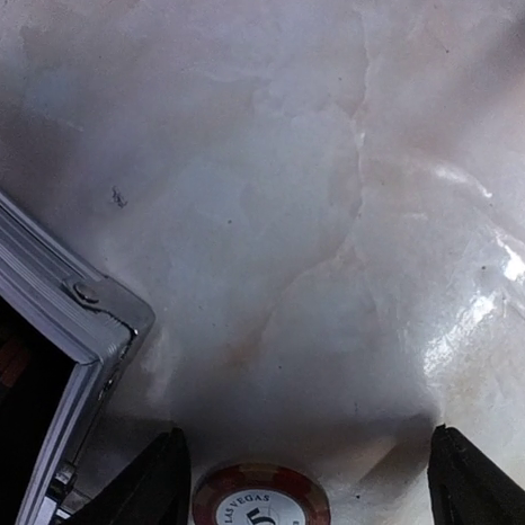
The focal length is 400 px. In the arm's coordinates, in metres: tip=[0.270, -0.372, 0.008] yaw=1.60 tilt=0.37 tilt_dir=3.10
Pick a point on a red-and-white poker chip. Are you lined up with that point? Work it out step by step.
Red-and-white poker chip: pixel (258, 494)
Going straight down, the gripper lands at: (307, 447)
Error right in the image ≈ -0.013 m
Error up in the image ≈ -0.012 m
Image right, in the arm's axes = (cos(yaw), sin(yaw)) = (cos(1.60), sin(1.60)) = (-0.029, 1.000)
Image up, in the arm's axes = (-sin(yaw), cos(yaw)) = (-1.000, -0.029)
Move = error right × image right + error up × image up = -0.013 × (-0.029, 1.000) + (-0.012) × (-1.000, -0.029) = (0.012, -0.013) m
Goal = tip + move = (0.270, -0.372) + (0.012, -0.013) = (0.282, -0.385) m
Distance to move = √(0.012² + (-0.013)²) = 0.018 m
Lined up (within 0.02 m)? 0.018 < 0.02, so yes
